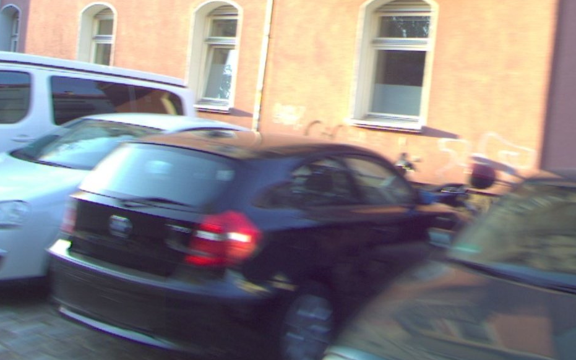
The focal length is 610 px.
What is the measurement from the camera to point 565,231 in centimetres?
307

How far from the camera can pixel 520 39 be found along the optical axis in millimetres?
7887

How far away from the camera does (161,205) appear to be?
3285mm

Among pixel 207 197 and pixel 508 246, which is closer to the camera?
pixel 508 246

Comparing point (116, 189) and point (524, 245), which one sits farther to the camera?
point (116, 189)

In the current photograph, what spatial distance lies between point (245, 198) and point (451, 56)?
5.97 m

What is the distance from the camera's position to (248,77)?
1118cm

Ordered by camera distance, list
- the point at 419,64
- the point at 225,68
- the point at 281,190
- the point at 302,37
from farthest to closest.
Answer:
the point at 419,64
the point at 225,68
the point at 302,37
the point at 281,190

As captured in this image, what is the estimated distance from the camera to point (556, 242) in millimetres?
3198

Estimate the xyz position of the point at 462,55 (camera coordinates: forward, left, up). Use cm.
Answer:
(843, -249, 170)

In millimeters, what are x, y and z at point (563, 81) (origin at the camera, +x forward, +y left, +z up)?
(7706, -3656, 1263)

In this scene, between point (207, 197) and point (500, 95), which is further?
point (500, 95)

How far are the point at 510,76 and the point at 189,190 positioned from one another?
558cm

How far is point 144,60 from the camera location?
13.0m

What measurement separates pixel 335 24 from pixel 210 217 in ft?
23.2

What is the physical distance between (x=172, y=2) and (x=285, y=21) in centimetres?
316

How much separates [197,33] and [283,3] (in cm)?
241

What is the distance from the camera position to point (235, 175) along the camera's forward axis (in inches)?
134

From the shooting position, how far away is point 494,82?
8117mm

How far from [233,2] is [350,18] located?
110 inches

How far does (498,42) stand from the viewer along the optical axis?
807 centimetres

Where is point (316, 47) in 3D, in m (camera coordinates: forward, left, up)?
(10.02, -0.48, 2.11)

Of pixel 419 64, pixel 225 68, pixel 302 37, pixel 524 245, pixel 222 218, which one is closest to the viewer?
pixel 524 245
